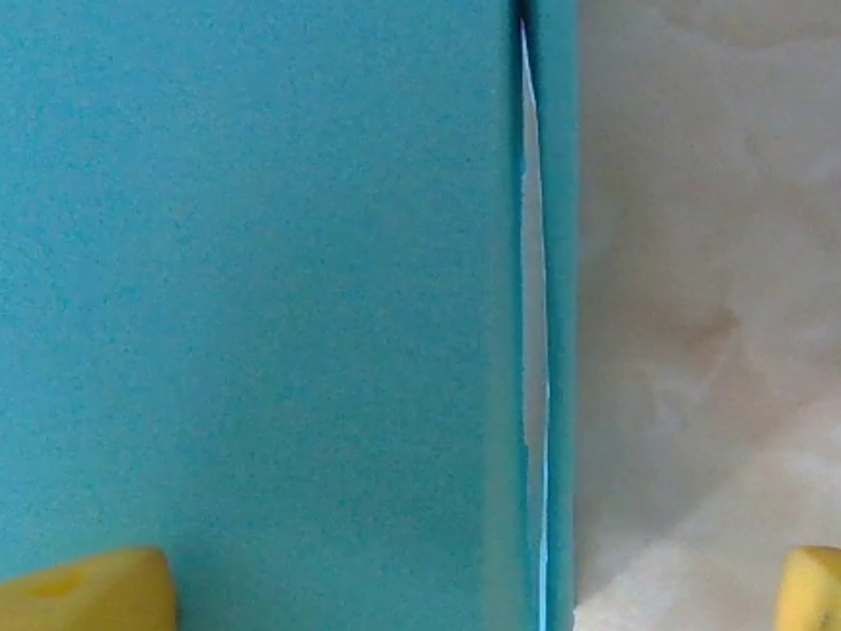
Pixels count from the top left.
### For the tool to point directly at the teal box at column 189, row 76, does it move up or down in the camera picture? Answer in a sentence.
Per the wrist feed, pointing the jaws at the teal box at column 189, row 76 needs a move up.

### lateral delta fingertips to the teal box at column 189, row 76
[centimetres] Answer in a sentence.
The arm's lateral step to align the jaws with the teal box at column 189, row 76 is 3.8 cm to the left.

### How far in front of the tool tip does the teal box at column 189, row 76 sit along the tool axis, ignoring sideways offset (centimetres)? Answer in a sentence.
In the pointing direction, the distance still to close between the jaws and the teal box at column 189, row 76 is 3.5 cm.

